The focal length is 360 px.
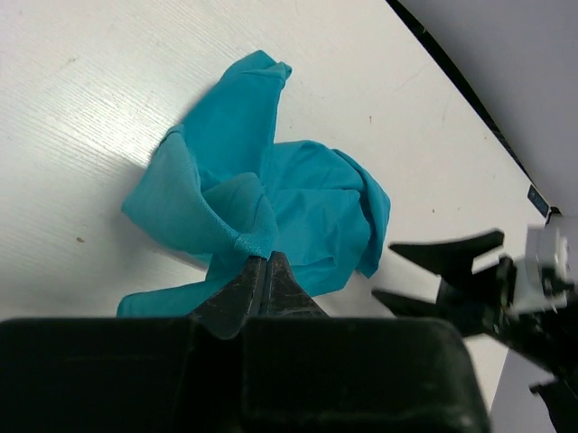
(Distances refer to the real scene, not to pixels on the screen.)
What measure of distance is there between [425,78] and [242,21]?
0.331 meters

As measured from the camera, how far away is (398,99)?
553mm

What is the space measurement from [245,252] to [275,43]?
37.0 centimetres

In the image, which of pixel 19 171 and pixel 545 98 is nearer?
pixel 19 171

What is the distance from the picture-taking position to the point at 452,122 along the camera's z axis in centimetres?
62.5

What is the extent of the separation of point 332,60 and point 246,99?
0.180 metres

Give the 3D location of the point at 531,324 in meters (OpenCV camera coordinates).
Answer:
(0.252, 0.106, 0.354)

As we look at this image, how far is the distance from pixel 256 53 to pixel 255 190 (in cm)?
26.7

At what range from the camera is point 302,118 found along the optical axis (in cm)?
46.2

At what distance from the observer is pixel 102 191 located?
1.137 ft

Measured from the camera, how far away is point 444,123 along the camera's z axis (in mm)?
615

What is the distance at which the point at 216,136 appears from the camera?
0.369 meters

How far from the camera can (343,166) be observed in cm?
46.3

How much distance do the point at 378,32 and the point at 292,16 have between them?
15.4 cm

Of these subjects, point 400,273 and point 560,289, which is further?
point 400,273

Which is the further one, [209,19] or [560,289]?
[209,19]

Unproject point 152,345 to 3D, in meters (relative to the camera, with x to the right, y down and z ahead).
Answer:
(-0.012, 0.012, 0.033)

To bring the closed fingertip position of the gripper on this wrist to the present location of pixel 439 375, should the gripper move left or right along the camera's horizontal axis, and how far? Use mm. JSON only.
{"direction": "right", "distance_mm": 19}

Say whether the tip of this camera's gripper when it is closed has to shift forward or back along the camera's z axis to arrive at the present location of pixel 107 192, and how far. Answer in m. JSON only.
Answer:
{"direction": "forward", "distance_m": 0.200}

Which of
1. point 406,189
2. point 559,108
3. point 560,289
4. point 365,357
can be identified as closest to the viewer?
point 365,357

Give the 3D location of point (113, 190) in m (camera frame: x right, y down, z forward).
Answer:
(-0.168, -0.029, 0.351)

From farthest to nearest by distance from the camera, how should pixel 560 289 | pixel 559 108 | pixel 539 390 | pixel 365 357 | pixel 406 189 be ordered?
pixel 559 108 → pixel 406 189 → pixel 539 390 → pixel 560 289 → pixel 365 357

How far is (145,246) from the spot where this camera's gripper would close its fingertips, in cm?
26.0

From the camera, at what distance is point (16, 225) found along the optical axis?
0.313 m

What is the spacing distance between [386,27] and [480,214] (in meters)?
0.392

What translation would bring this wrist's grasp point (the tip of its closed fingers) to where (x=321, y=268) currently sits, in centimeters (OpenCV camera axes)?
(5.6, 4.6, 31.1)

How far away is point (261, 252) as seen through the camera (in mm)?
143
